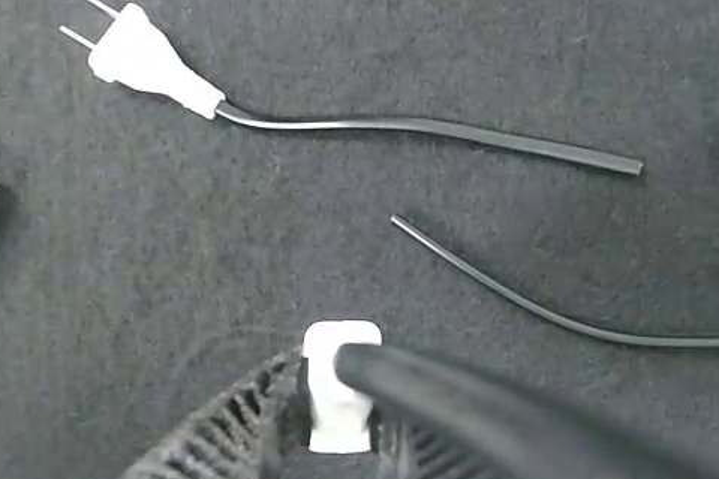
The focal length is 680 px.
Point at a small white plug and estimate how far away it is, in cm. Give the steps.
Position in the image: (134, 54)
Endpoints: (120, 83), (167, 39)
Size in pixels = sqrt((167 - 120)**2 + (83 - 39)**2) = 64 px
True size ~ 2.0 cm
Depth = focal length * true size / size in pixels = 680 * 2.0 / 64 = 21.2 cm
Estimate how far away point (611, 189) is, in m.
0.192
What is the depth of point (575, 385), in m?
0.193
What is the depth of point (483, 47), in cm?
19.8
